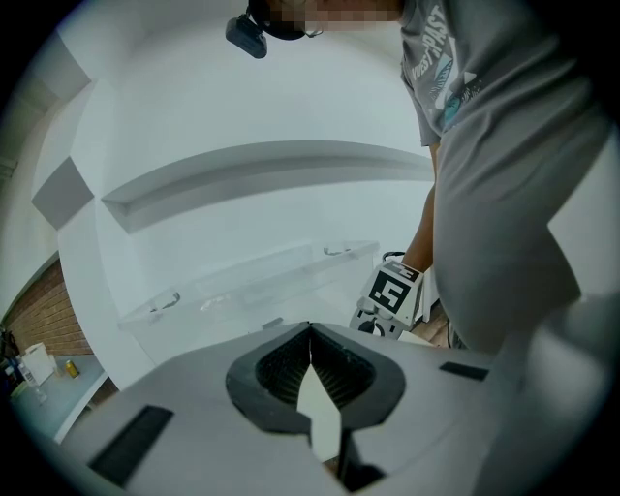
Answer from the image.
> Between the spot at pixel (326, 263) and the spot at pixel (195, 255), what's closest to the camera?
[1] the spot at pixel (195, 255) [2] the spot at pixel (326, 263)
[2] the spot at pixel (326, 263)
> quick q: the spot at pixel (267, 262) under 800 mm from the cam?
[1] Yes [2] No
[1] Yes
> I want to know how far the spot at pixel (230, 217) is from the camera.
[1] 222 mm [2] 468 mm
[2] 468 mm
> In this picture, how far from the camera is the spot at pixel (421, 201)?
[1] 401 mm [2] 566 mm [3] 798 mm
[3] 798 mm
